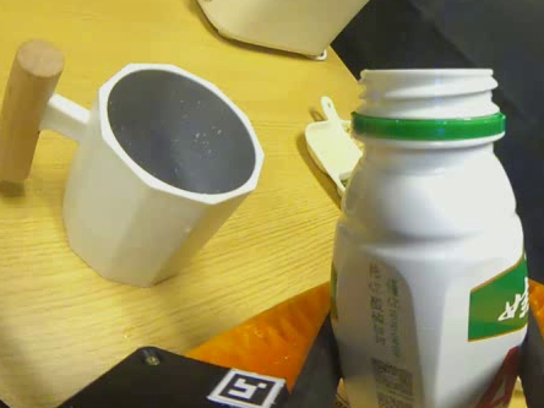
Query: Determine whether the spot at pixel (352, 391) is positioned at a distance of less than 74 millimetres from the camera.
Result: No.
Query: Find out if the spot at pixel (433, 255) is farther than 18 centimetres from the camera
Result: No.
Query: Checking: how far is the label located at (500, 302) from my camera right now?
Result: 8.7 centimetres.
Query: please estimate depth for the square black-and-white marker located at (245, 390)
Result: 8.4 centimetres.
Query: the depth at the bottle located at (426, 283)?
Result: 8.6 centimetres.
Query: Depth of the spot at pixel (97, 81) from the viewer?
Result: 30.2 centimetres.
